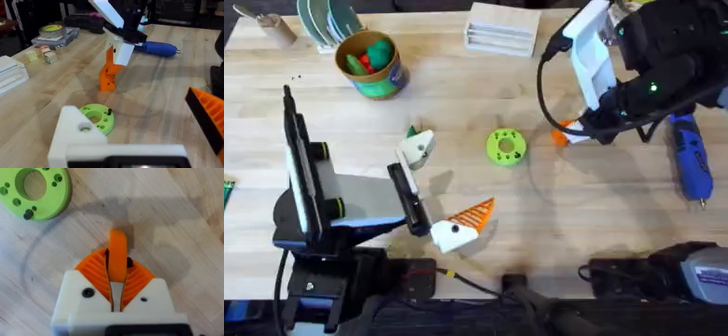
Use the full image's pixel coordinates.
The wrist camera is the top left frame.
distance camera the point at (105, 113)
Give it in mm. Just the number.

376

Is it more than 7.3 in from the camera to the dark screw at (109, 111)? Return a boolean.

true

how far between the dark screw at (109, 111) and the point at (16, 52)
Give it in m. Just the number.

2.760

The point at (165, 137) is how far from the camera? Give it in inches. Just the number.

13.5

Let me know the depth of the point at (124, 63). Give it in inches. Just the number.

15.3

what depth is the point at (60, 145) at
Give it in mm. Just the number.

89

